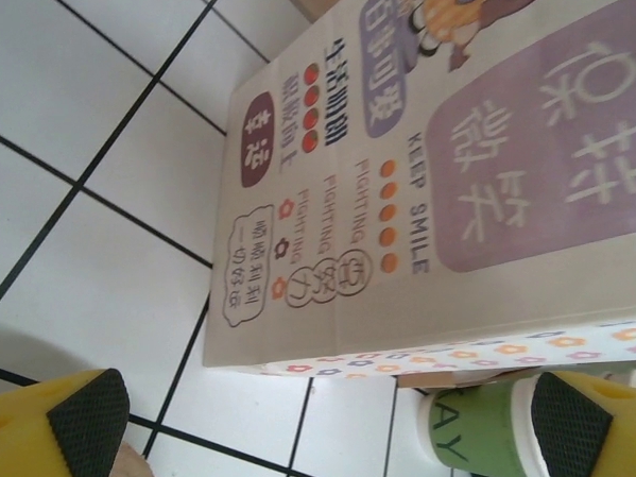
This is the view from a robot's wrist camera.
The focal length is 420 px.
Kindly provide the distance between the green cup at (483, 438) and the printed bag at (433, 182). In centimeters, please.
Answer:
26.7
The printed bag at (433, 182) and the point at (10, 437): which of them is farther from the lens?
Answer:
printed bag at (433, 182)
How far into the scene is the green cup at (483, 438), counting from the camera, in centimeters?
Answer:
33.8
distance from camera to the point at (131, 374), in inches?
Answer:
9.0
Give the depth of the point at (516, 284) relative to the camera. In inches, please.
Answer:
5.2
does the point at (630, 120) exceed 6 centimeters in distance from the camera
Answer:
yep
